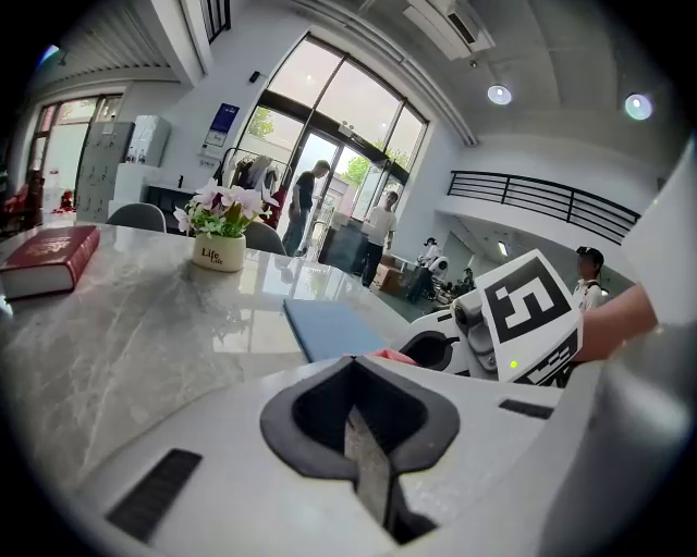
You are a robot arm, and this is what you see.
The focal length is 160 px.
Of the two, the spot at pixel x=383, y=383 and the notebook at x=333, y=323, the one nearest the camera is the spot at pixel x=383, y=383.
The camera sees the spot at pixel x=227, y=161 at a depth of one hundred eighty-four centimetres.
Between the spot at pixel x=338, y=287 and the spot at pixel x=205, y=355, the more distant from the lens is the spot at pixel x=338, y=287.
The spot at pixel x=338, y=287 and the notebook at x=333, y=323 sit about twenty-one centimetres from each other.
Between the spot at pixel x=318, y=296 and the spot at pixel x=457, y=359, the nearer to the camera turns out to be the spot at pixel x=457, y=359.
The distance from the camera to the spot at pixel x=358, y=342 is twenty-seven centimetres.
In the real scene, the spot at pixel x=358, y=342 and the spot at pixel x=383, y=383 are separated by twenty centimetres, point to point.
